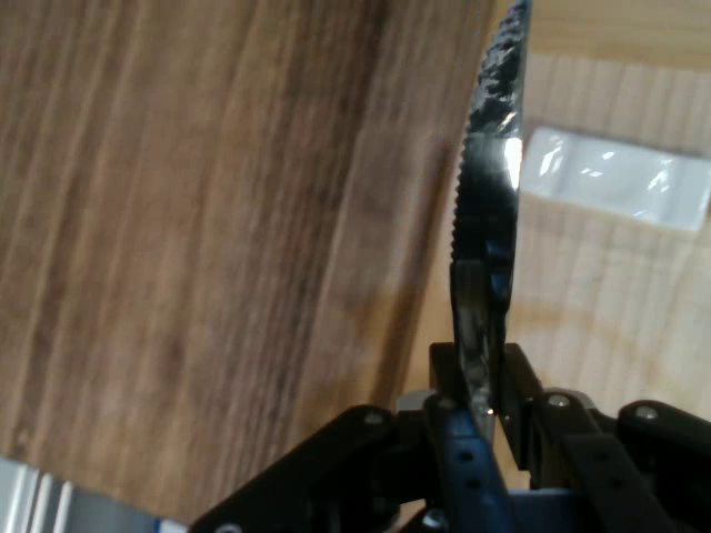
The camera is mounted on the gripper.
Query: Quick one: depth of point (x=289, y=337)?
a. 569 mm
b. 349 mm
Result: b. 349 mm
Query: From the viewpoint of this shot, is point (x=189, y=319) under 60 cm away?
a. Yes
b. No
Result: a. Yes
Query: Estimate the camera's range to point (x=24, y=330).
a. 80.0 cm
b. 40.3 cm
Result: b. 40.3 cm
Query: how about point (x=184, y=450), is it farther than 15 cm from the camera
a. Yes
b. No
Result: a. Yes
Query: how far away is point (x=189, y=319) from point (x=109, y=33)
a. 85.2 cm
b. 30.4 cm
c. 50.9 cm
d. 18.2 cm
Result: d. 18.2 cm
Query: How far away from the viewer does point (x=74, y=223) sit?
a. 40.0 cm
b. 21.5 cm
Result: a. 40.0 cm
